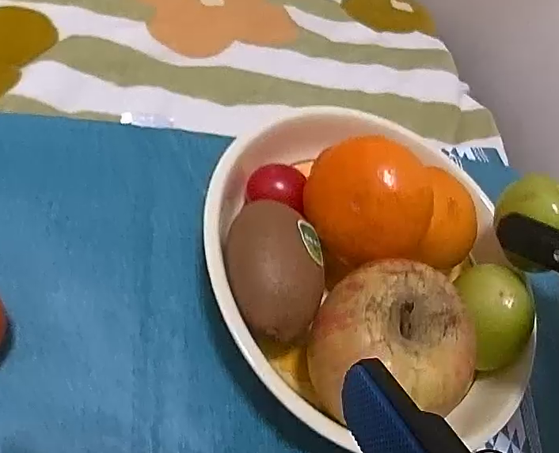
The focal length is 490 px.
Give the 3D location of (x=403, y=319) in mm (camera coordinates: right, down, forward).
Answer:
(47, 34, 177)

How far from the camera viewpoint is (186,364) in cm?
20.2

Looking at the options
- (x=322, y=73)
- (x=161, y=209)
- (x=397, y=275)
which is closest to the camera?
(x=397, y=275)

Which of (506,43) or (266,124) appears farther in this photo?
(506,43)

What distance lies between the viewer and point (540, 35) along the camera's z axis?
0.828 metres

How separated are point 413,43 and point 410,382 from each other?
0.770 m

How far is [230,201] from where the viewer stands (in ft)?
0.757

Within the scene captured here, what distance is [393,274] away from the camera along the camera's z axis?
189 millimetres

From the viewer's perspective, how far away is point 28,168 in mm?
228

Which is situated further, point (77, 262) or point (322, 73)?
point (322, 73)

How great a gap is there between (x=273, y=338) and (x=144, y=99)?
1.430ft

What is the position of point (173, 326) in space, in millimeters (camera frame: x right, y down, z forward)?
(-46, 45, 210)

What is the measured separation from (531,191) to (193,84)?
0.465 meters

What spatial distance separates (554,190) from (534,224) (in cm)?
3.0

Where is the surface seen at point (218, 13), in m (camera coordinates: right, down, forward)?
(-0.081, -0.326, 0.692)

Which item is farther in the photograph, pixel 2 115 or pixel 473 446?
pixel 2 115

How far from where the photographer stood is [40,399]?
0.555 feet

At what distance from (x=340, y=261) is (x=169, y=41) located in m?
0.509

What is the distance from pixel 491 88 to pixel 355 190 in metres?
0.927

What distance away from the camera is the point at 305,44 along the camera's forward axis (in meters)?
0.724

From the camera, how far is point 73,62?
53.0 cm

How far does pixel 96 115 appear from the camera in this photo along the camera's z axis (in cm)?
50.0

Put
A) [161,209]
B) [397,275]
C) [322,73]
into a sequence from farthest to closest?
[322,73]
[161,209]
[397,275]
